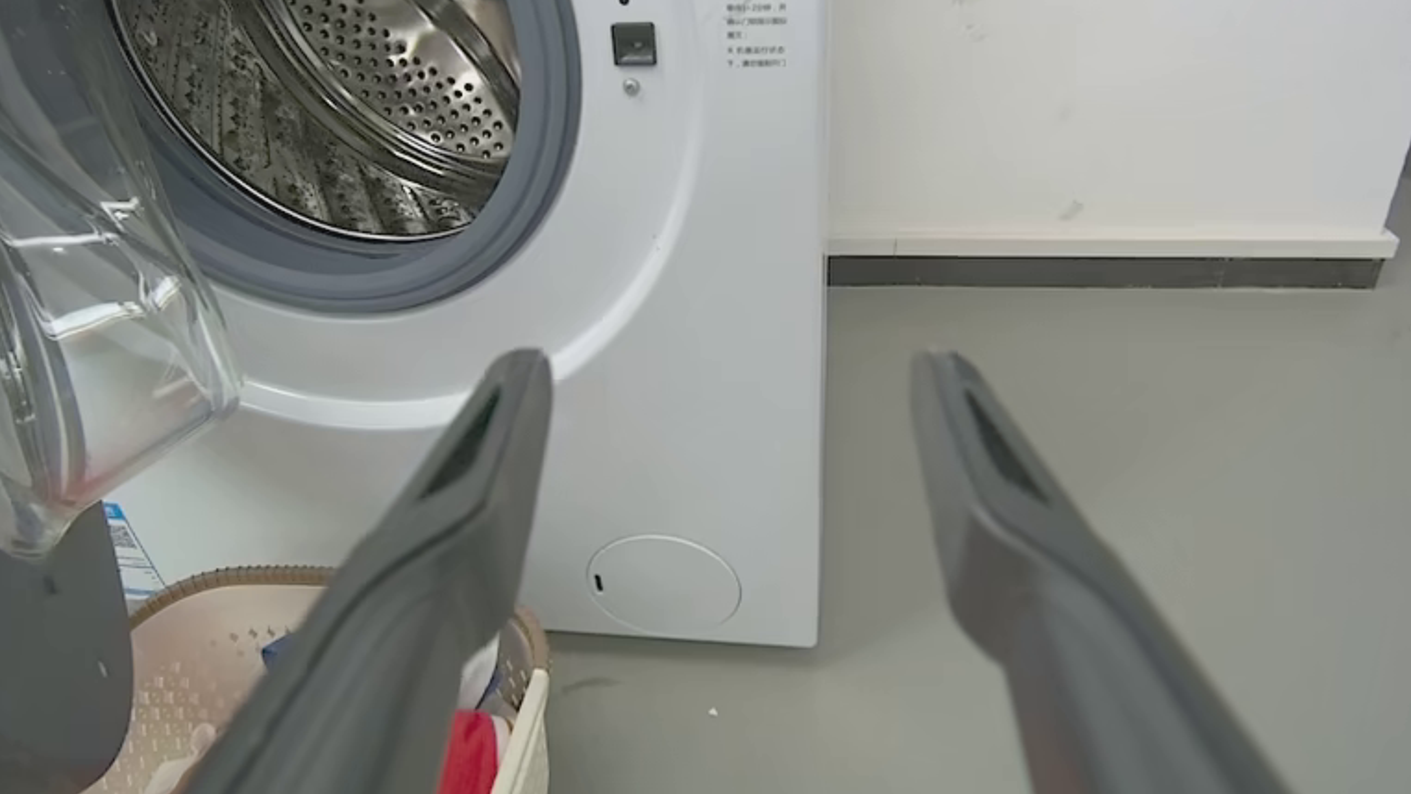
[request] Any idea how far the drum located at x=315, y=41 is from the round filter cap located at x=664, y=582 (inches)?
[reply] 24.4 inches.
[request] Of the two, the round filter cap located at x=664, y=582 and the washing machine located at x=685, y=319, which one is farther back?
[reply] The round filter cap.
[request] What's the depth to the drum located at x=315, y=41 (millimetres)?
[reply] 884 millimetres.
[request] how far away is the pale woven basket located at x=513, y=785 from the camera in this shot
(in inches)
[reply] 18.8 inches.
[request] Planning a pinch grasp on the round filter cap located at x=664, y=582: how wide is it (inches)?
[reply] 4.3 inches.
